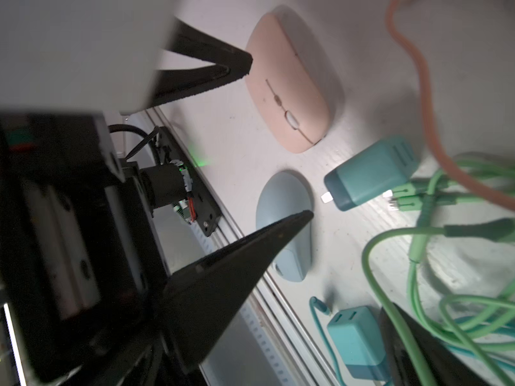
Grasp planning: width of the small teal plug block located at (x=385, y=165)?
0.9 inches
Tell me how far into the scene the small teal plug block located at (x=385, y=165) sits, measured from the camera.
4.3 inches
